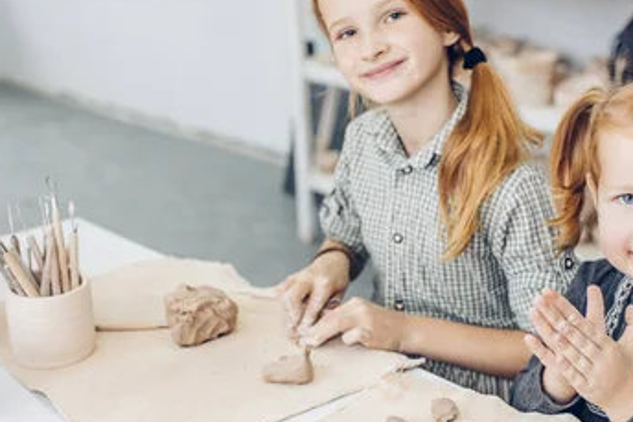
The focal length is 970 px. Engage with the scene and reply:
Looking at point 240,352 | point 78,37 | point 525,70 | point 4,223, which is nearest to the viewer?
point 240,352

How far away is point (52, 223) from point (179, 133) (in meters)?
3.60

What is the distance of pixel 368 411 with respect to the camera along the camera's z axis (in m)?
1.08

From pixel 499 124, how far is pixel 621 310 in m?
0.38

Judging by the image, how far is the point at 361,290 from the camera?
2.96m

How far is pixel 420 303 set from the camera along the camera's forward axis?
1512mm

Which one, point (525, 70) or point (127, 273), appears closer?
point (127, 273)

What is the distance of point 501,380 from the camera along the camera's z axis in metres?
1.39

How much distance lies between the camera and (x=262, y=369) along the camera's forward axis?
120 centimetres

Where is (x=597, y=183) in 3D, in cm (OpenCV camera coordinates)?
(32, -3, 110)

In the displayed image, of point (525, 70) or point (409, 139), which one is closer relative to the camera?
point (409, 139)

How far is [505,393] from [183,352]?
47 centimetres

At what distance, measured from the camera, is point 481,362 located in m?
1.35

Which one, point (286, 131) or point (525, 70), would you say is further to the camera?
point (286, 131)

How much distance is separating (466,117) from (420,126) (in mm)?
74

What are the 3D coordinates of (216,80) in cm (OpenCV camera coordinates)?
(-46, -60, 449)

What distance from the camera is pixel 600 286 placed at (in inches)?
46.6

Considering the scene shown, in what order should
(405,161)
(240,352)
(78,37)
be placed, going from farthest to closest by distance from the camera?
(78,37) → (405,161) → (240,352)

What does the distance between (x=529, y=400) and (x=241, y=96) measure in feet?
11.2

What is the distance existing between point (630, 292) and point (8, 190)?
3370 millimetres

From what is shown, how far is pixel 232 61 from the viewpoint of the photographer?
4.37m

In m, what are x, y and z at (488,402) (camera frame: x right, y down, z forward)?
(0.19, 0.21, 1.07)

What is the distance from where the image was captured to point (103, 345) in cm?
128
